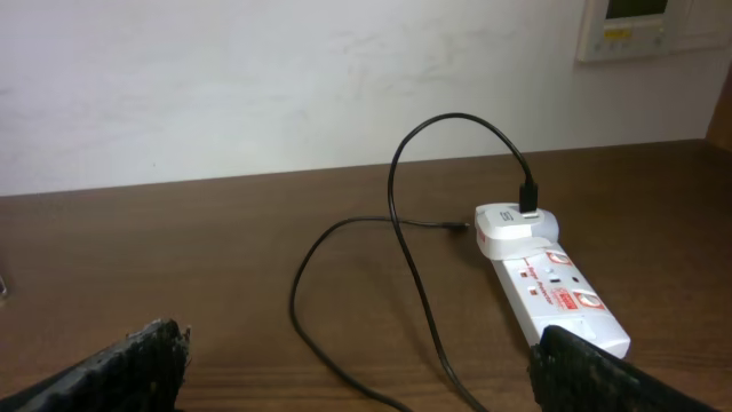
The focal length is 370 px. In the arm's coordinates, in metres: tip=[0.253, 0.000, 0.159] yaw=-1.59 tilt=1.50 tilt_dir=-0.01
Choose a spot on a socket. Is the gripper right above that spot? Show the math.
Socket: at (558, 294)
Going straight down, the gripper lands: below the picture
Offset right in the picture ~ 0.144 m
Offset up in the picture ~ 0.162 m
Picture right, in the arm's axes = (cos(yaw), sin(yaw)) = (cos(-1.59), sin(-1.59)) = (-0.019, -1.000)
Picture up, in the arm's axes = (-sin(yaw), cos(yaw)) = (1.000, -0.019)
Move = offset right * picture right + offset up * picture up = 0.144 * (-0.019, -1.000) + 0.162 * (1.000, -0.019) = (0.159, -0.147) m
New position = tip + move = (0.253, 0.000) + (0.159, -0.147) = (0.412, -0.147) m
Distance to move = sqrt(0.159**2 + (-0.147)**2) = 0.217 m
Lined up (within 0.02 m)? 0.217 >= 0.02, so no
